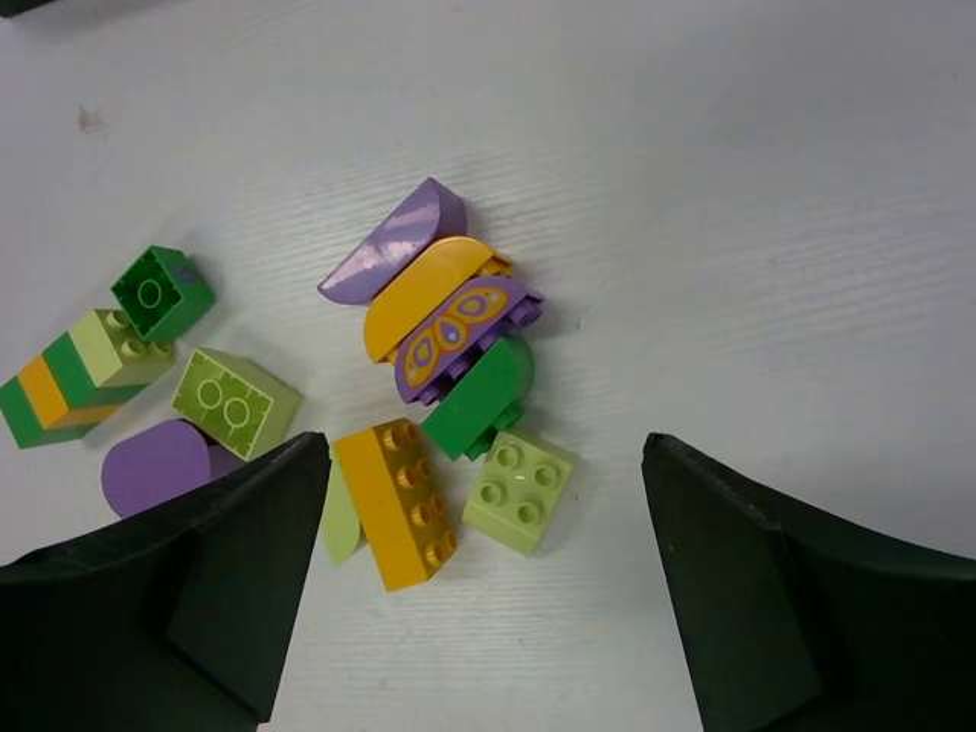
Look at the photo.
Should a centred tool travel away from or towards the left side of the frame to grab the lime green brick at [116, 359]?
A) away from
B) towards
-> B
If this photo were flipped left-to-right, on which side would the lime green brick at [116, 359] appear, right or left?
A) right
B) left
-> A
